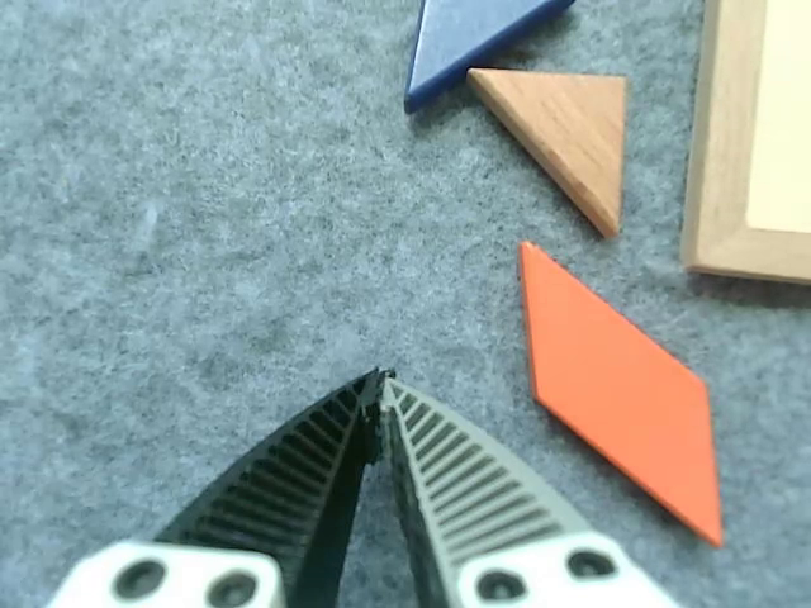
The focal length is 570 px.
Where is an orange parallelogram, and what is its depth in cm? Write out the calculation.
Location: (621, 394)
Edge pixels: (583, 439), (660, 346)
Apparent size = √((660 - 583)² + (439 - 346)²) = 121 px
True size ≈ 2.5 cm
Depth = focal length · true size / apparent size = 570 · 2.5 / 121 = 11.8 cm
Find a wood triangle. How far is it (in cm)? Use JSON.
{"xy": [570, 127], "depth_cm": 12.4}
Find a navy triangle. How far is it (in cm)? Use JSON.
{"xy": [475, 31], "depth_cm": 12.5}
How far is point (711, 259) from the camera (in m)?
0.12
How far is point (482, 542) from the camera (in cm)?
8.1
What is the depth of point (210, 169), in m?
0.14
